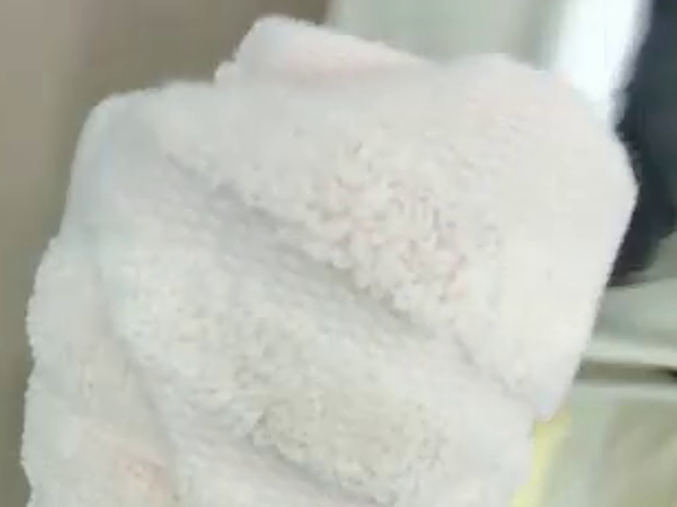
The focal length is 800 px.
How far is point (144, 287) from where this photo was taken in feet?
0.29

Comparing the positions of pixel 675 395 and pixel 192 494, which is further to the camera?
pixel 675 395

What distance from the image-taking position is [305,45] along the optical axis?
0.10m

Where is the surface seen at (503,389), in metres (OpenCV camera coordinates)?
(0.020, 0.015, 0.092)

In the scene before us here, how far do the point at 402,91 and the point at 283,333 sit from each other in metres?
0.03

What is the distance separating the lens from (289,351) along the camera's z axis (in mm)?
86

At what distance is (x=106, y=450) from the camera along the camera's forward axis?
9.1 cm

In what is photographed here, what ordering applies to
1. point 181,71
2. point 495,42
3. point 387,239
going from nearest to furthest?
point 387,239
point 495,42
point 181,71

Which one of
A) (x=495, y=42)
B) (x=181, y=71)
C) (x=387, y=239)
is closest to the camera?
(x=387, y=239)

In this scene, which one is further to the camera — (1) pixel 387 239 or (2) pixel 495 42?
(2) pixel 495 42

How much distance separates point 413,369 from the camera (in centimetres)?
8.6

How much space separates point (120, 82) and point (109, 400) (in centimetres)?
23.4

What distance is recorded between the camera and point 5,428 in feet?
1.06

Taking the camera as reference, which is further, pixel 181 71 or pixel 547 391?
pixel 181 71

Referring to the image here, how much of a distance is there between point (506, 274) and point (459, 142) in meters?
0.02

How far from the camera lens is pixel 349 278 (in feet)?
0.28

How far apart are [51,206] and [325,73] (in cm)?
23.4

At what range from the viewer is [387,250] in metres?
0.09

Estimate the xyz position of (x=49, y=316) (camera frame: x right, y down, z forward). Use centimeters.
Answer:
(-3.7, 0.8, 9.7)

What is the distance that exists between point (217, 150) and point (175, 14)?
0.24 meters

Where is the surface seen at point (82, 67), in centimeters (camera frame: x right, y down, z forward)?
(-9.6, -7.4, 29.4)

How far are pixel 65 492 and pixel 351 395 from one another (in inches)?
1.51

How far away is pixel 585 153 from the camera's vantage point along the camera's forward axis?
0.10m
